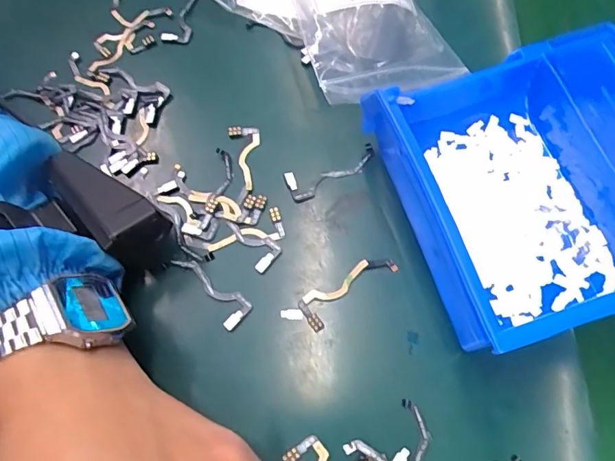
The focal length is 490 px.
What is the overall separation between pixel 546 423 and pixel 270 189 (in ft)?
0.579

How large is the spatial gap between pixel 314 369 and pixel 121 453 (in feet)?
0.330

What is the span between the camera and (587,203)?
0.837ft

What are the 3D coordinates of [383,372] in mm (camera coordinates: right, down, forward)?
(36, 68, 235)

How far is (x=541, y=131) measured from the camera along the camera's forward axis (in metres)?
0.273

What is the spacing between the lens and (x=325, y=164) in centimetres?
27.8

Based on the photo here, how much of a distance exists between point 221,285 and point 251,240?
0.029 meters

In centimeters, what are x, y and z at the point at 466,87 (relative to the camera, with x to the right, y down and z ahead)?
(8.3, -7.5, 25.7)

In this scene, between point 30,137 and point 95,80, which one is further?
point 95,80

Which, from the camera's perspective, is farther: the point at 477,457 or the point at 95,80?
the point at 95,80

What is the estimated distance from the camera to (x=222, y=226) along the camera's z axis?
267 mm

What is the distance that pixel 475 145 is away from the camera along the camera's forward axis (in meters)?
0.274

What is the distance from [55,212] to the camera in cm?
23.4

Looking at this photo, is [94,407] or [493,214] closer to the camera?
[94,407]

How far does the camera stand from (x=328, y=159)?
27.9cm

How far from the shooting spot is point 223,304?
0.251 meters

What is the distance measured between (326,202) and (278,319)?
0.230 feet

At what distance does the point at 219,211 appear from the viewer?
0.270 meters

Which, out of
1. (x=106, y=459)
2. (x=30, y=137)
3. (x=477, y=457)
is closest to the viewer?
(x=106, y=459)

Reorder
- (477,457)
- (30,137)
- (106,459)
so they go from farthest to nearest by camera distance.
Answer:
1. (30,137)
2. (477,457)
3. (106,459)

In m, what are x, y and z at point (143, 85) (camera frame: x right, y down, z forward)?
(-0.102, -0.090, 0.305)

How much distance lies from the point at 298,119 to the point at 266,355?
13.8 cm

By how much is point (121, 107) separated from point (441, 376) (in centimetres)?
23.8
